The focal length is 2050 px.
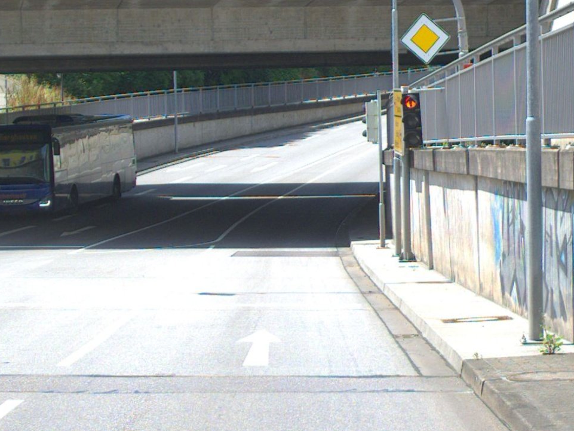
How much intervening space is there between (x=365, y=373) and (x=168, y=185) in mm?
61967

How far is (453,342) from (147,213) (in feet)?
148

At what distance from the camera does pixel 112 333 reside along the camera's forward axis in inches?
900

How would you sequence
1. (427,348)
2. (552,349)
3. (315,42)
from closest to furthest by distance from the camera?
1. (552,349)
2. (427,348)
3. (315,42)

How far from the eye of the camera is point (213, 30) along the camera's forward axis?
54285mm

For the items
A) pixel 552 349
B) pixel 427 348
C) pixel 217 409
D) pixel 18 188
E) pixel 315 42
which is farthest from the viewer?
pixel 18 188

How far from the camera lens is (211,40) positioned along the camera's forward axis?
54266 millimetres

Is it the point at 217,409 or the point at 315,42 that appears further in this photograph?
the point at 315,42

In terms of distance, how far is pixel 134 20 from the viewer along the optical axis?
53914 mm

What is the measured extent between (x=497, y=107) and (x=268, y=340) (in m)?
6.86

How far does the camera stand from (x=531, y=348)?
59.9 feet

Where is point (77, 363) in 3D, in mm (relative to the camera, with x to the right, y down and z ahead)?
(-1889, 1325, 18454)

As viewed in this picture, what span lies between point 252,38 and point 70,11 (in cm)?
486

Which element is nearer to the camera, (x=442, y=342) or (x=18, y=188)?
(x=442, y=342)

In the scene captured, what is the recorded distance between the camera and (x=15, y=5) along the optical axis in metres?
52.5

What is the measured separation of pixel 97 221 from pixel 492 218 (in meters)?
35.1

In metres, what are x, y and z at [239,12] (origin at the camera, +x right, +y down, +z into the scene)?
(-1.26, -5.34, 54.30)

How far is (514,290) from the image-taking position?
82.4ft

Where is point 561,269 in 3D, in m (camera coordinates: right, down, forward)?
(2.73, 0.54, 20.33)

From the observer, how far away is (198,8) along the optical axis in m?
54.2

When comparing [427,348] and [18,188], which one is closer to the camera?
[427,348]

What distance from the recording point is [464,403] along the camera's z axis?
50.1 ft

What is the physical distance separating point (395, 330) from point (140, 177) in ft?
165
